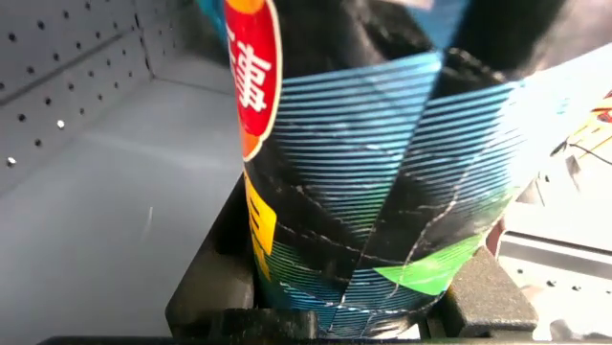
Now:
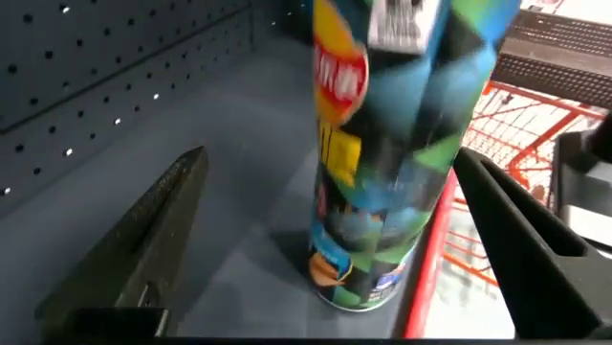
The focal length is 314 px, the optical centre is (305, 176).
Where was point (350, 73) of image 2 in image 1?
moved
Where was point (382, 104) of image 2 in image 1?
moved
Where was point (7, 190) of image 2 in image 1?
out of view
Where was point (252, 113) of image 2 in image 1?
[157, 163]
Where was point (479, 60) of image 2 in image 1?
moved
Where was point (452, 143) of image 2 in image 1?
moved
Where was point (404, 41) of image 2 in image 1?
moved
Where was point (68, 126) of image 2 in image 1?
out of view
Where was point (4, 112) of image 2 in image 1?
out of view
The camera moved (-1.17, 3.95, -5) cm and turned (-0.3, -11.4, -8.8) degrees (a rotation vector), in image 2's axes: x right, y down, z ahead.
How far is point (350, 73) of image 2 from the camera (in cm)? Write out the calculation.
In image 1: it moved, so can't triangulate
Depth by eye ≈ 10.0 cm
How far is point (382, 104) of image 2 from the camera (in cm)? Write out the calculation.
In image 1: it moved, so can't triangulate
Depth by eye ≈ 10.2 cm
